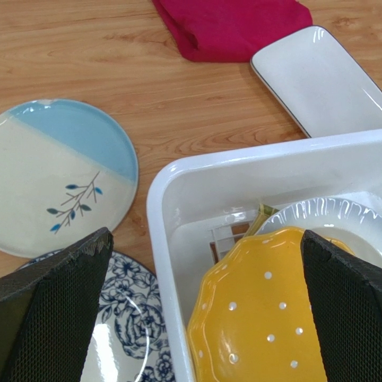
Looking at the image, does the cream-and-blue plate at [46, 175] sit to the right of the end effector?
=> nope
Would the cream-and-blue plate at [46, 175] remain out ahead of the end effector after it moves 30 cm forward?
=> nope
